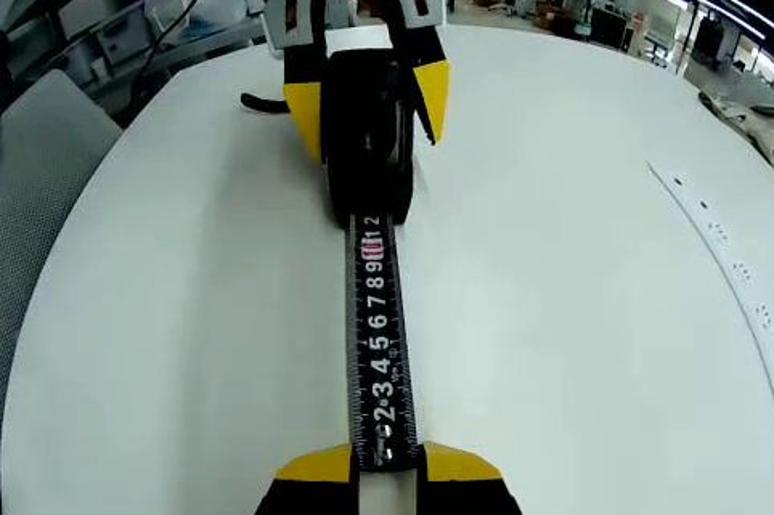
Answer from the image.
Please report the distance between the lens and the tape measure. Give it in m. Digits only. 0.117
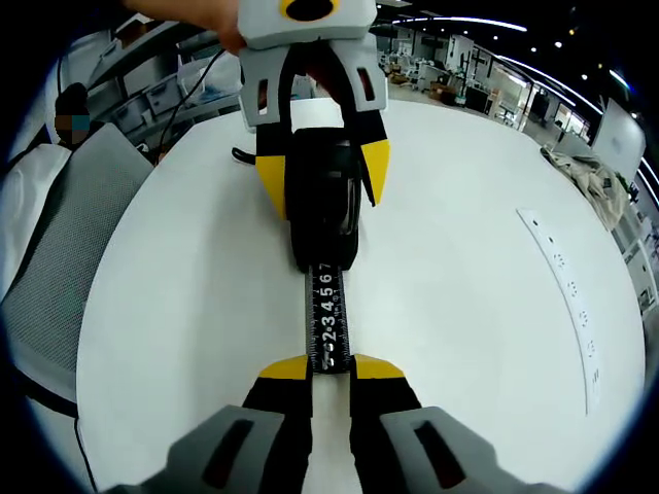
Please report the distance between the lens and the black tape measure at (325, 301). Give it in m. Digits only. 0.131
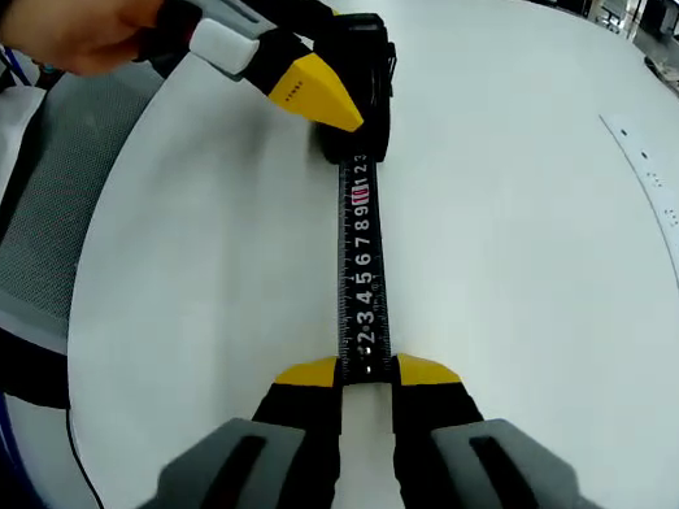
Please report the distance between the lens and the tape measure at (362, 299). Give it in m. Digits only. 0.122
